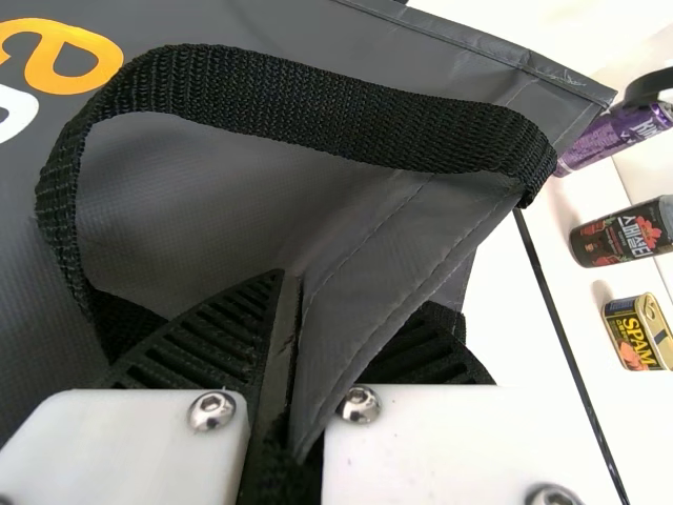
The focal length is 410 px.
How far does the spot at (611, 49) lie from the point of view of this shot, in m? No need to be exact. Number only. 0.64
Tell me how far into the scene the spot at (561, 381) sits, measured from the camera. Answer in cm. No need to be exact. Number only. 48
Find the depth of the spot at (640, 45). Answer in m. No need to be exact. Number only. 0.64
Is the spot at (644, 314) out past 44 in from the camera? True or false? False
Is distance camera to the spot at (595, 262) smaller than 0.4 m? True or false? False
